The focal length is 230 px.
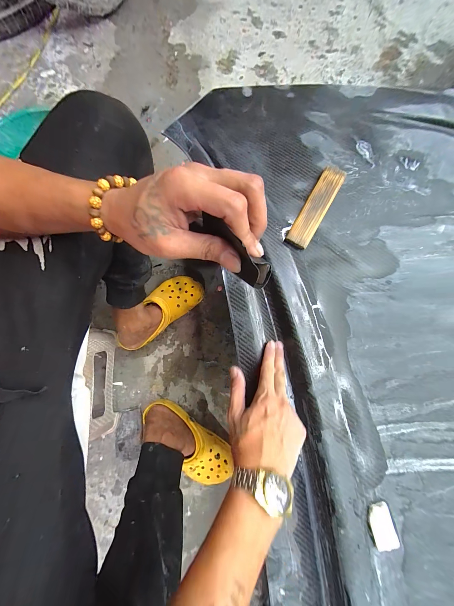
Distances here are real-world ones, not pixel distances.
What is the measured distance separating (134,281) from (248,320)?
23.8 centimetres

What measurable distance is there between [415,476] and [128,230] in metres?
0.44

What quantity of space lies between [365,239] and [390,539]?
404 mm

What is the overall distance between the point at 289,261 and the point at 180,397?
1.538ft

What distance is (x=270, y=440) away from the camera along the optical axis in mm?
260

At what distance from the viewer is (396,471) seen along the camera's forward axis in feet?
1.00

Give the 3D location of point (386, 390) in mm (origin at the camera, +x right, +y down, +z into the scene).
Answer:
(221, 122, 323)

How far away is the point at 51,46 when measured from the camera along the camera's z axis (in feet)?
2.72

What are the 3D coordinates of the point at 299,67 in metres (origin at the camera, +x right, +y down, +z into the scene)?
(0.270, -0.877, 0.870)

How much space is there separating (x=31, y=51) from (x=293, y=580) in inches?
62.10

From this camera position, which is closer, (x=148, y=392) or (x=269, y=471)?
(x=269, y=471)

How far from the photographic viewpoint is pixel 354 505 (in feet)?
0.98

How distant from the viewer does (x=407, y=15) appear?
911 mm

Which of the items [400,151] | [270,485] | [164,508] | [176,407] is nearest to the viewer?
[270,485]

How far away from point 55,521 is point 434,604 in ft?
1.62

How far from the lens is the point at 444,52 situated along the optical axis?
2.884 ft

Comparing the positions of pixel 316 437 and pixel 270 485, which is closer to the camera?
pixel 270 485

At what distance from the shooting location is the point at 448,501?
28.9 centimetres

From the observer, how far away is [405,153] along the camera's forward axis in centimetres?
41.3

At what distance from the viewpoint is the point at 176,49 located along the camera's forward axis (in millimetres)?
837

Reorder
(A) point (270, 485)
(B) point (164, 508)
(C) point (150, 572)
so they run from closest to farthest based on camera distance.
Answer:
(A) point (270, 485)
(C) point (150, 572)
(B) point (164, 508)

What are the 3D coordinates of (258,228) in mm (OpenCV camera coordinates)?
(26, -61, 192)

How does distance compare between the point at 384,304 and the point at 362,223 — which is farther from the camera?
the point at 362,223
